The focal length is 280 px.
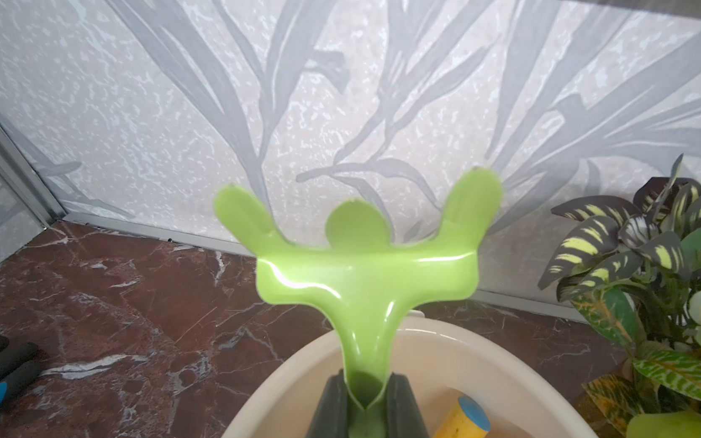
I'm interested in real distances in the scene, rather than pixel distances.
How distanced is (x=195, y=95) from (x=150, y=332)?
0.28 meters

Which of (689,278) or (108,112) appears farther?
(108,112)

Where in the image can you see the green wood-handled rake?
[358,267]

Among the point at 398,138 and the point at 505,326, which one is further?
the point at 505,326

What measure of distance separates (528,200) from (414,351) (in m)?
0.27

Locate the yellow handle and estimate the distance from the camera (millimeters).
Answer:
(459, 433), 179 millimeters

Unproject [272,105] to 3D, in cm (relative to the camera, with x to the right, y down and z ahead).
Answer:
(-9.2, -12.7, 35.1)

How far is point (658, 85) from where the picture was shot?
0.850 feet

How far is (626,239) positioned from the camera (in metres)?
0.17

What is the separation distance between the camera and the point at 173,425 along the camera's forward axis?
29.7 centimetres

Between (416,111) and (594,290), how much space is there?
230 millimetres

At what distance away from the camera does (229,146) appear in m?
0.40

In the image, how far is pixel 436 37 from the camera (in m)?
0.28

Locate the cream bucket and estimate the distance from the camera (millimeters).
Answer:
(275,408), 157 millimeters

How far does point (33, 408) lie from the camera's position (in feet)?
1.00

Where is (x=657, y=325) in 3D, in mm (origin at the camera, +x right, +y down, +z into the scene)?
(214, 70, 182)

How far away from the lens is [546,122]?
0.981 ft

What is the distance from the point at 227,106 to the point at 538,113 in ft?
1.18

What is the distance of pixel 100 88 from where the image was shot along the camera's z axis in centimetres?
38.2

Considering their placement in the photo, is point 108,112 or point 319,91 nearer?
point 319,91
